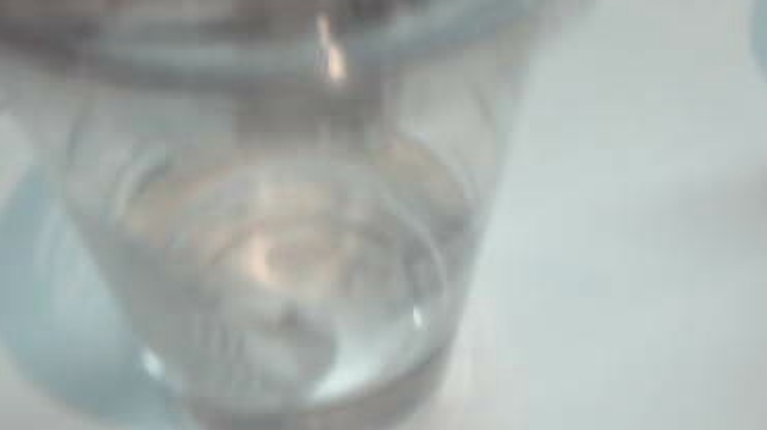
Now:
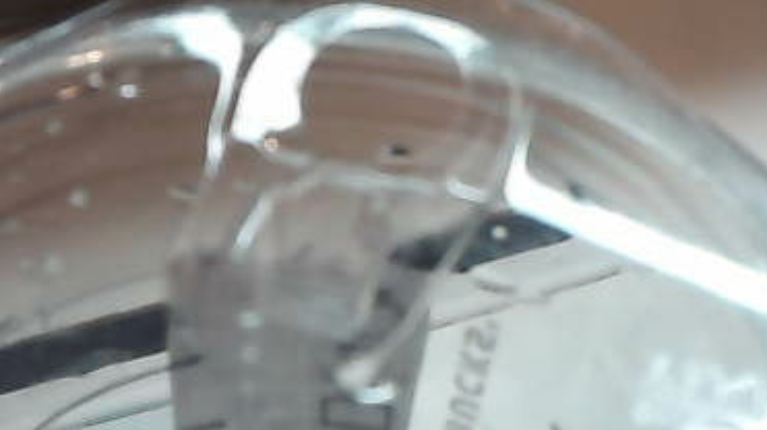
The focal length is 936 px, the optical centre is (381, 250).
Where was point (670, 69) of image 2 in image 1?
out of view
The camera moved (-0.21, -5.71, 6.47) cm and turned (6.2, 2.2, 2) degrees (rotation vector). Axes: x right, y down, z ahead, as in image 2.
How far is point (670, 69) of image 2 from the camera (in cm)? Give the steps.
In image 1: out of view, so can't triangulate
Depth by eye ≈ 29.8 cm
